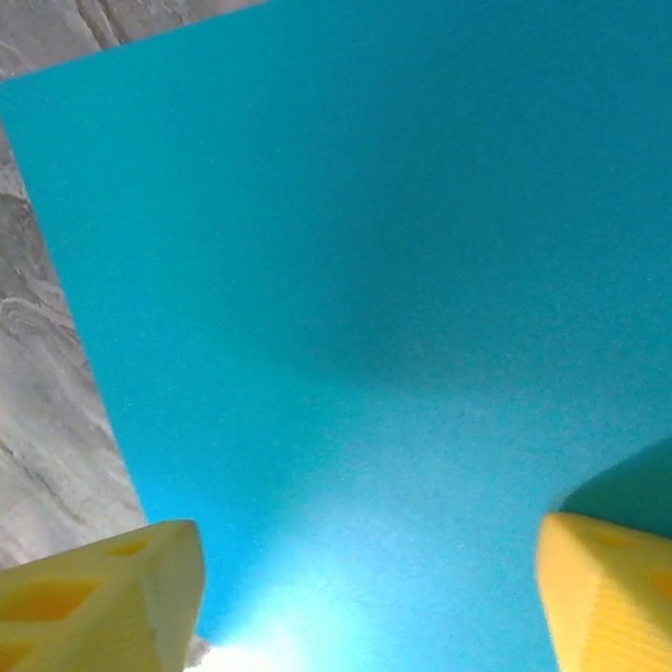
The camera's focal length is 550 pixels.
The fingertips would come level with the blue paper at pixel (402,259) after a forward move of 1.5 centimeters.
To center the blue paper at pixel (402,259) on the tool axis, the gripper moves 0.5 centimeters right and 4.6 centimeters up.
